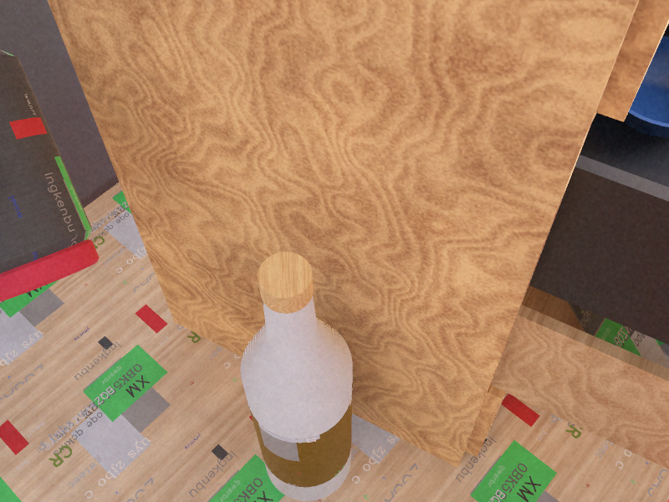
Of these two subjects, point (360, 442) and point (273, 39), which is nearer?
point (273, 39)

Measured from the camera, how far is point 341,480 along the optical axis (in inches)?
24.81

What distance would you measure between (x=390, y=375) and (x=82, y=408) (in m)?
0.30

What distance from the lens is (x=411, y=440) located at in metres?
0.65

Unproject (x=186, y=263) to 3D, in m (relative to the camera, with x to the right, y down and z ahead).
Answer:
(-0.121, 0.010, 0.605)

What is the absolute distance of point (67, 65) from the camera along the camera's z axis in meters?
0.85

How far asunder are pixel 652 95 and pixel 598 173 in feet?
0.66

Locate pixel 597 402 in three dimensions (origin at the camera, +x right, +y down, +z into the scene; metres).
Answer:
(0.171, 0.098, 0.478)

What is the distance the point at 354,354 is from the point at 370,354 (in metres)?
0.02

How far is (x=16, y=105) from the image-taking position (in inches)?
16.17

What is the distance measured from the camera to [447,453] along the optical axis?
2.078 feet

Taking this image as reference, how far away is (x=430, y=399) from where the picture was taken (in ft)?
1.86

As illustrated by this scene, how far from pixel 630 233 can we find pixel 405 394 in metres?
0.28

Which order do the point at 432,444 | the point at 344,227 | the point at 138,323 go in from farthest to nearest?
1. the point at 138,323
2. the point at 432,444
3. the point at 344,227

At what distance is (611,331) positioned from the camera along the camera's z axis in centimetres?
51.3

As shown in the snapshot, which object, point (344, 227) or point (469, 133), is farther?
point (344, 227)

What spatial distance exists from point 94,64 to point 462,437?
1.279 feet

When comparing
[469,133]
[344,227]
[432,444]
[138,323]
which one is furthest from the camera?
[138,323]

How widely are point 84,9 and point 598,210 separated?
0.29 metres

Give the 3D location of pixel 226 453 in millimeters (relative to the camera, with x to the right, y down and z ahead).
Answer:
(-96, 180, 656)

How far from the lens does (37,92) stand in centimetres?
84.1

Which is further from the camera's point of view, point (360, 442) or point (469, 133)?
point (360, 442)

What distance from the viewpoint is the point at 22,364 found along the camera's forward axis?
708 mm
